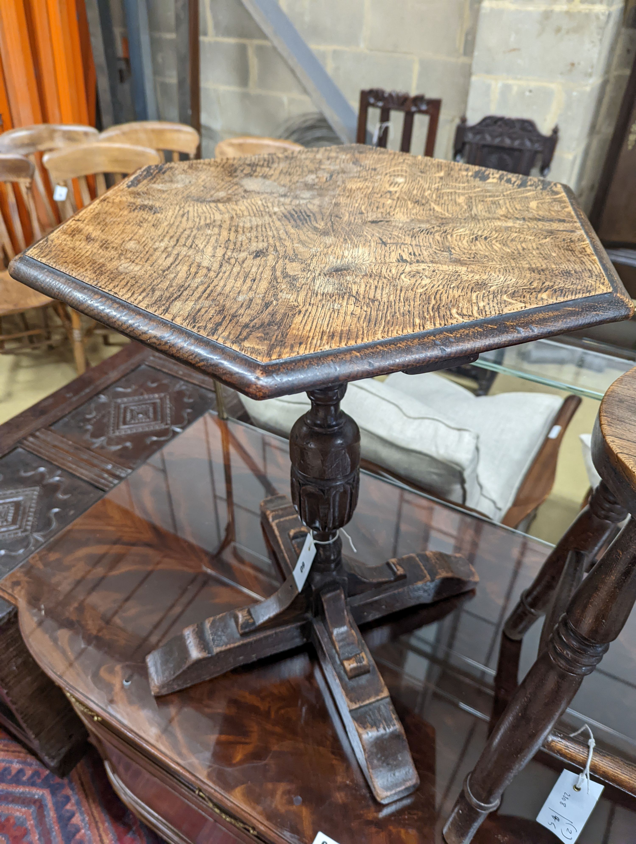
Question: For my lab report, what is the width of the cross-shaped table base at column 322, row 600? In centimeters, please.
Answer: It's about 45.9 cm across.

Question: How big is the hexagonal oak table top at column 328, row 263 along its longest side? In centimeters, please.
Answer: I'd guess 50.2 cm.

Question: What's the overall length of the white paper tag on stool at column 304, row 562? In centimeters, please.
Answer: Maybe 6.3 cm.

